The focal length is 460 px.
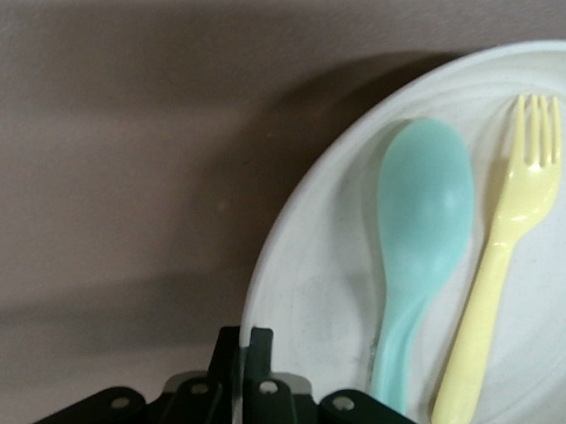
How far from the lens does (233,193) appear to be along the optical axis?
0.520 ft

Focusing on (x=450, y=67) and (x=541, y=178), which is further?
(x=541, y=178)

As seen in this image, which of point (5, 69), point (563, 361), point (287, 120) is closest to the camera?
point (5, 69)

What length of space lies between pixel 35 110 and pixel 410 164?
0.12 meters

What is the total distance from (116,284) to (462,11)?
153 mm

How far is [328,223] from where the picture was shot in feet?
0.51

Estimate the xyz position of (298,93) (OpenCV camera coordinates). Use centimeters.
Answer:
(0.5, -4.0, 15.3)

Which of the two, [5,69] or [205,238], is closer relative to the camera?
[5,69]

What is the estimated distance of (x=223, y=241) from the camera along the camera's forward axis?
16.3 cm

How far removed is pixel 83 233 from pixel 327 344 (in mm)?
95

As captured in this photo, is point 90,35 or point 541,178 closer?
point 90,35

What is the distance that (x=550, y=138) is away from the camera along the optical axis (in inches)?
6.26

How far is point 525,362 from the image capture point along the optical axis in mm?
208

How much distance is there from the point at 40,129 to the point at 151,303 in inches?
2.75

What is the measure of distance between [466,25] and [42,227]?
15.9cm

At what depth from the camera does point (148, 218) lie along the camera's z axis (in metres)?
0.15

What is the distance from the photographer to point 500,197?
16.4cm

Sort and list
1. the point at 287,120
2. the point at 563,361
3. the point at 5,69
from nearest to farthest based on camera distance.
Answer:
the point at 5,69 < the point at 287,120 < the point at 563,361

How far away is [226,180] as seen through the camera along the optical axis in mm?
156

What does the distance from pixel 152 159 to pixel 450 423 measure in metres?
0.17

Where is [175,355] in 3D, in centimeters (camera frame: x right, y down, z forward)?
(-4.1, 5.4, 17.2)

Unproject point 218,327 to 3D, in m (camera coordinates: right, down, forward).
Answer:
(-0.025, 0.044, 0.175)

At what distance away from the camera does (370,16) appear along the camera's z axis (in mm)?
149
